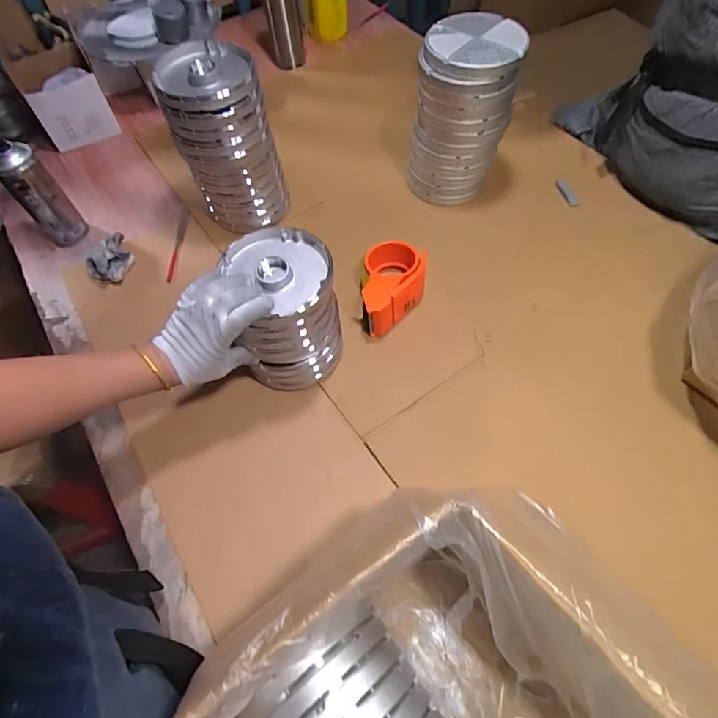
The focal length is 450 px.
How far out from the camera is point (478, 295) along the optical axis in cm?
72.4

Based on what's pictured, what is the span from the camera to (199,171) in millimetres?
652

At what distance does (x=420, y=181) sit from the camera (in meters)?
0.746

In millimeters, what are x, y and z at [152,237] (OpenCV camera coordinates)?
(-345, -202, 756)

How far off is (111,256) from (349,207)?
0.460m

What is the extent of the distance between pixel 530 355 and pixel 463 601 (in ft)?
1.067

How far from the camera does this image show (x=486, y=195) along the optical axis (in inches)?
31.08

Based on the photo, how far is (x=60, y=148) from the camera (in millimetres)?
849

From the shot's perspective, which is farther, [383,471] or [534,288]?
[534,288]

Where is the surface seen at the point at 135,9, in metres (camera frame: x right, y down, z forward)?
(-0.403, -0.630, 0.818)

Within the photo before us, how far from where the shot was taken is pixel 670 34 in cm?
65.1

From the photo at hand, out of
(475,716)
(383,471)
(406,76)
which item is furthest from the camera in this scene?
(406,76)

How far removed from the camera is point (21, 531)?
240 mm

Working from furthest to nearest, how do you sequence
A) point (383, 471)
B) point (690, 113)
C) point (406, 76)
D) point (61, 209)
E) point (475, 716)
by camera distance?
point (406, 76), point (61, 209), point (690, 113), point (383, 471), point (475, 716)

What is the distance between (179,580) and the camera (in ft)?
1.691

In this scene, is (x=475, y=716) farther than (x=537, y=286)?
No

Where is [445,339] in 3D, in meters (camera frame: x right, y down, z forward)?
(0.123, -0.027, 0.643)

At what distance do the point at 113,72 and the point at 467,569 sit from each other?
3.589 ft

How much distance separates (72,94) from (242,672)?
0.973m

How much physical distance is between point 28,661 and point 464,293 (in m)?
0.681

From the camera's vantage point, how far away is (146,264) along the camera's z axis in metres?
0.738

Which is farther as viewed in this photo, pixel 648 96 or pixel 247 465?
pixel 648 96

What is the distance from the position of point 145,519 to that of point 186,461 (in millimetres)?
80
